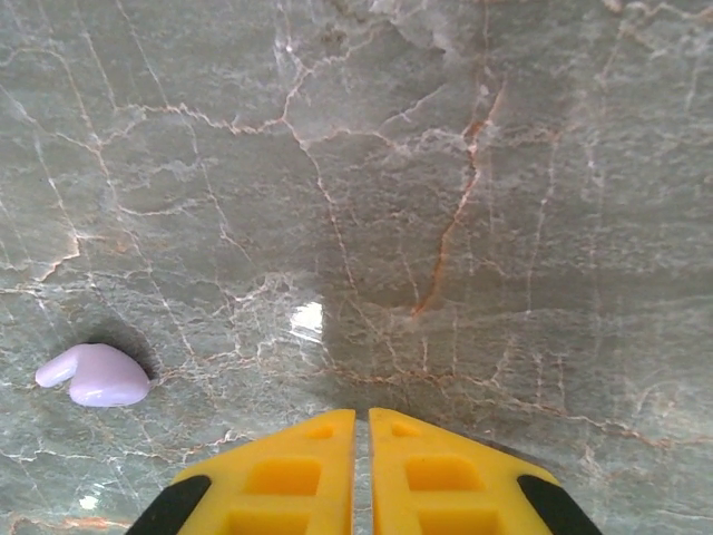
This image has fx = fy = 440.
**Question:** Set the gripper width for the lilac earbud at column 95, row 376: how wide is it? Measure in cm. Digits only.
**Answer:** 1.4

